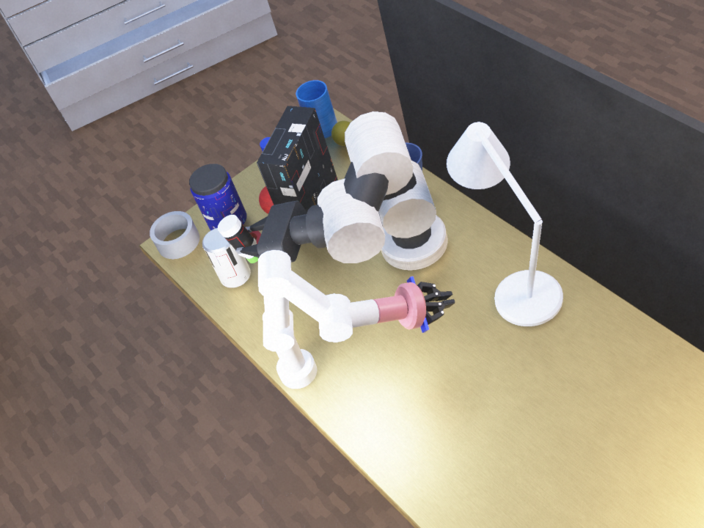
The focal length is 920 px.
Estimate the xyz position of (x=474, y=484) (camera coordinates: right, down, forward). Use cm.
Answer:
(20.3, 36.4, 152.3)

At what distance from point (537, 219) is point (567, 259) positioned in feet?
2.469

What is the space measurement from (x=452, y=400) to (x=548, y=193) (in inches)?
25.78

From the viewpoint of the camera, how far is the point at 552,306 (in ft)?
5.544

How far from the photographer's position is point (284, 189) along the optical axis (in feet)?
6.071

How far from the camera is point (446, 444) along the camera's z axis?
1.580 metres

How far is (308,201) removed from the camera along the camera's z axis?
1.909 metres

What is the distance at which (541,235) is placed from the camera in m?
2.222

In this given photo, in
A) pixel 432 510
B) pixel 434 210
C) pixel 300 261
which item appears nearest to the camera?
pixel 432 510

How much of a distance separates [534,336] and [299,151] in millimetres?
586

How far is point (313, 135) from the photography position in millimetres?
1890

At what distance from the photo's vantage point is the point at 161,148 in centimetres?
334.3

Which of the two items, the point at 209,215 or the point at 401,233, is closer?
the point at 401,233

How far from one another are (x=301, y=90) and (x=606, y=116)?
70.7 centimetres

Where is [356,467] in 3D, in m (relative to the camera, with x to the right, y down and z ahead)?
(0.008, 0.354, 1.607)

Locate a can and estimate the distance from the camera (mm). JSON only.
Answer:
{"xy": [226, 260], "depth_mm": 1836}

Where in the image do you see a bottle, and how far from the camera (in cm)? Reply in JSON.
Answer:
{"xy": [237, 235], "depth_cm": 173.5}

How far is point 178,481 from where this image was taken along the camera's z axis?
245.6 centimetres

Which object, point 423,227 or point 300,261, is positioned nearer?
point 423,227
